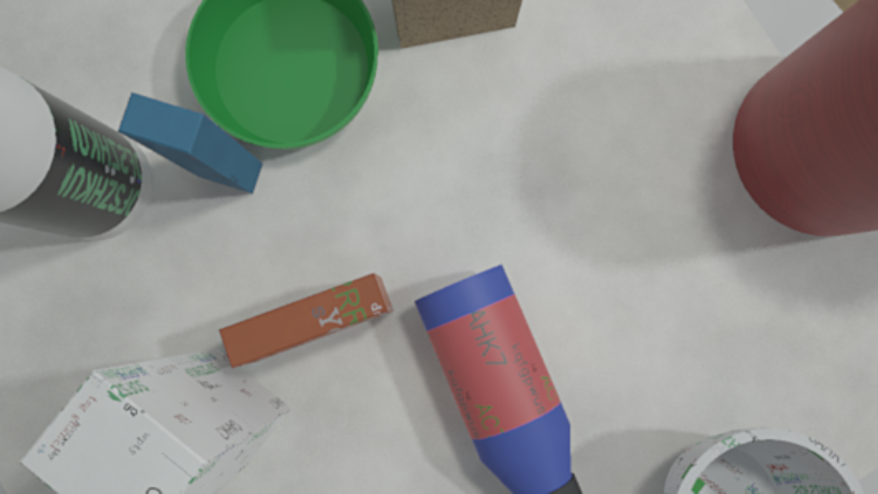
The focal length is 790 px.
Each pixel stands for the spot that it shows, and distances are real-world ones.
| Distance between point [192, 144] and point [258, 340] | 92 mm |
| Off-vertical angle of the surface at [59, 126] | 0 deg |
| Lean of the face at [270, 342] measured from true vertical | 90 deg |
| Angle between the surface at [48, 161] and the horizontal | 89 deg |
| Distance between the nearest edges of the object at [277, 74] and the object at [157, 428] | 98 mm |
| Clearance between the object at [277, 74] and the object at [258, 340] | 68 mm |
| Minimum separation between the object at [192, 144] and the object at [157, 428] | 78 mm |
